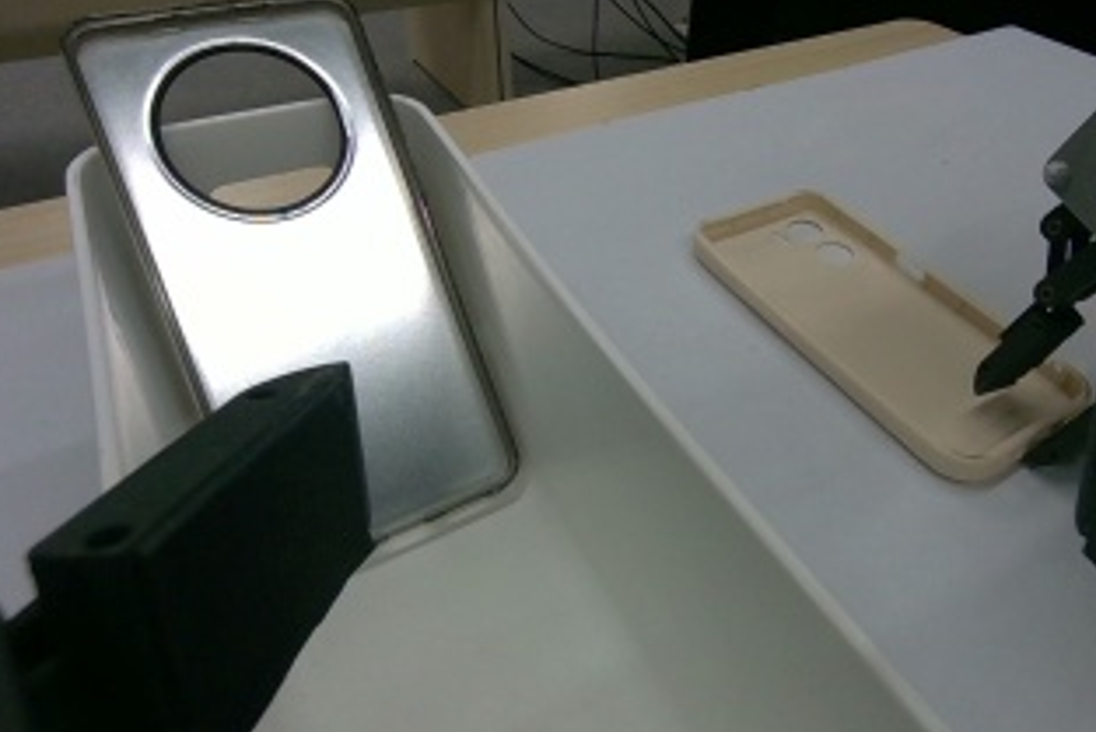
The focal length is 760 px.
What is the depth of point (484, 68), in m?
1.75
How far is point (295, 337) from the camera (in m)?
0.23
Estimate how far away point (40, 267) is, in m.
0.32
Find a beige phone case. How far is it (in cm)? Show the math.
Position in the image: (887, 327)
Edge pixels: (717, 222), (1034, 441)
Apparent size = √((1034 - 717)² + (441 - 222)²) = 385 px
Real size ≈ 17.0 cm
Distance = focal length × real size / apparent size = 760 × 17.0 / 385 = 33.6 cm
